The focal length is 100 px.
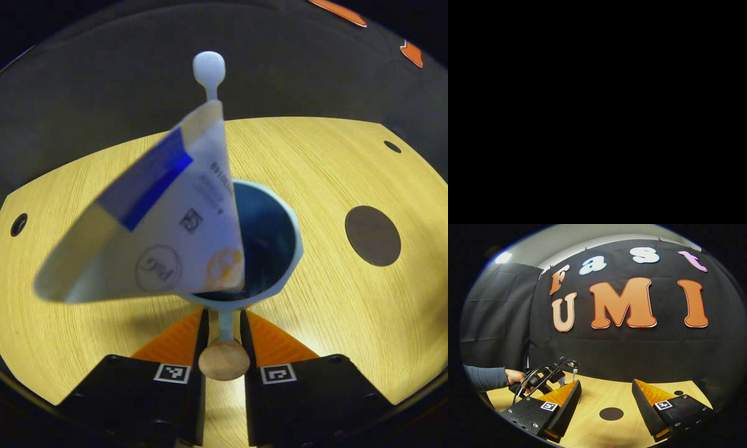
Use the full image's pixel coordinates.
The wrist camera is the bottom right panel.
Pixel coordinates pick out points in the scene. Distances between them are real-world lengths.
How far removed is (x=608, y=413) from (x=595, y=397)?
14.0 cm

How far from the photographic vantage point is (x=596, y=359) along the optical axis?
610mm

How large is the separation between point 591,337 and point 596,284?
382 mm

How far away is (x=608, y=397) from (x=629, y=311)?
49.0cm

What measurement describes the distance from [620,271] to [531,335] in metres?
1.001

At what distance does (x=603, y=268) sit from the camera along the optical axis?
52.1 cm

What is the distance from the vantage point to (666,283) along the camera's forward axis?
336mm

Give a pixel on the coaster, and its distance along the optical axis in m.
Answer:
(611,413), 0.262 m

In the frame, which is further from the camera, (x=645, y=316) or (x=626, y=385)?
(x=626, y=385)

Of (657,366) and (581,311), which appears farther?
(581,311)

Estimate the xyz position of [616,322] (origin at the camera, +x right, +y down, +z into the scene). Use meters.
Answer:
(0.096, -0.080, 0.503)

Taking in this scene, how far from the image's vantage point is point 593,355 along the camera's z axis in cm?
61.7

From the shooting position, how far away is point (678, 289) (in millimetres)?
309

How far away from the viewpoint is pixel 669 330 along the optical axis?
372 millimetres

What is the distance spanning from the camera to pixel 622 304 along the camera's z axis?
1.540ft

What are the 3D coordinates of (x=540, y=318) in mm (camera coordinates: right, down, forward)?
(-560, -196, 840)

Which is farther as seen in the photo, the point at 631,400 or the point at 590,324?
the point at 590,324

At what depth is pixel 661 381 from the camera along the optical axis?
0.423m
